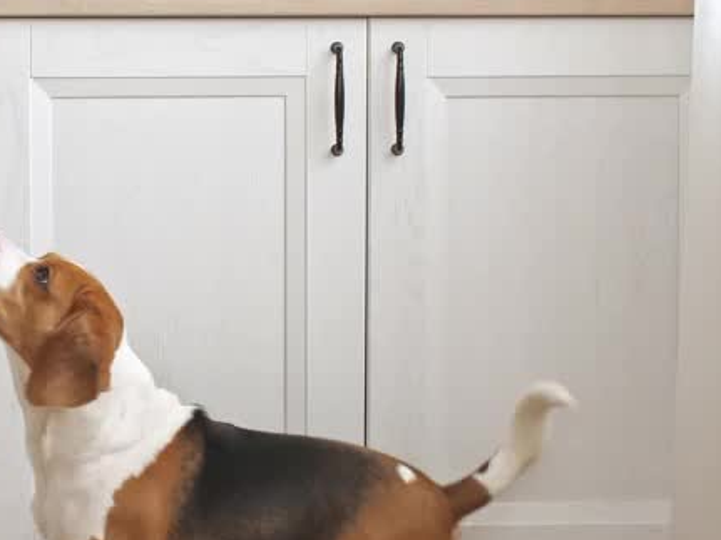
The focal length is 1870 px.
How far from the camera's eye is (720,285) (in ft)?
7.51

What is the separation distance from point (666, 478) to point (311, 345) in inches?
19.7

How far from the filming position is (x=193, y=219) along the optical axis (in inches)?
95.0

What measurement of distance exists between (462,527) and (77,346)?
0.64m

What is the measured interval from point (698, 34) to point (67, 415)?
87cm

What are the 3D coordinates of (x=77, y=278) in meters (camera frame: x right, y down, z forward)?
(-0.33, 0.01, 2.15)

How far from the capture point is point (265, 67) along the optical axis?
241cm

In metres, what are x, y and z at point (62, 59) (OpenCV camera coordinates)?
(-0.38, -0.27, 2.37)

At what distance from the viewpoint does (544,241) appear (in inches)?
97.7

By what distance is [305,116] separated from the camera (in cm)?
242

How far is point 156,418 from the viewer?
7.29ft

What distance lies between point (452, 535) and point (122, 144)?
0.64 m

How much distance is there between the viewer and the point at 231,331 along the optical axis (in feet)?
8.00

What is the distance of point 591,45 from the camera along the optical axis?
245cm

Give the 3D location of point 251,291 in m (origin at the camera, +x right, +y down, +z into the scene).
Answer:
(-0.14, 0.03, 2.43)

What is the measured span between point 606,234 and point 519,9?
0.32 metres

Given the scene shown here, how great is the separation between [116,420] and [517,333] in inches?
23.1

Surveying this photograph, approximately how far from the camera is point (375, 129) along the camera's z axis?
243 cm
